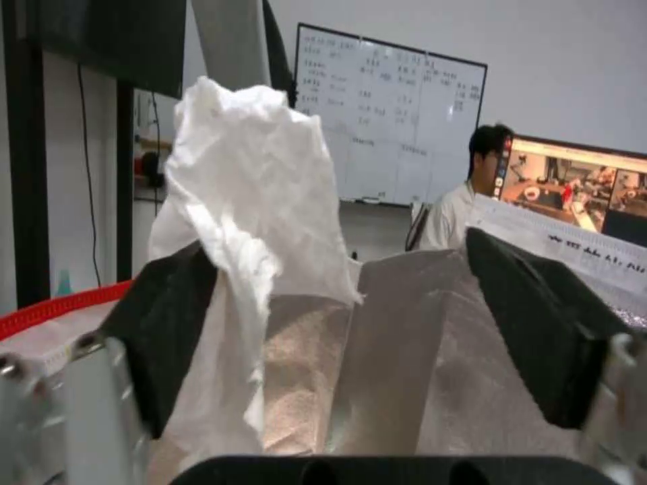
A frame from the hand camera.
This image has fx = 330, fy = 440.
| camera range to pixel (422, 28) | 9 feet |
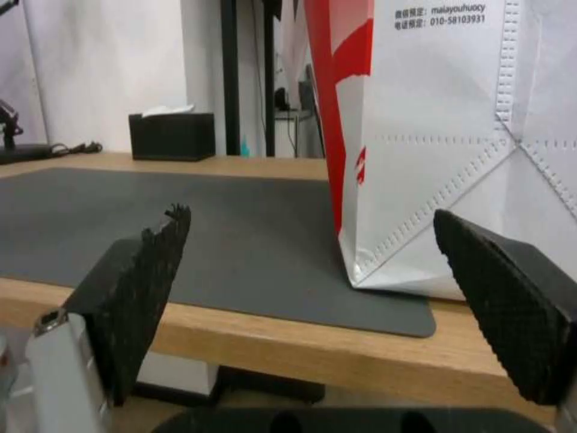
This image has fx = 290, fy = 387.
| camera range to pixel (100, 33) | 3 feet |
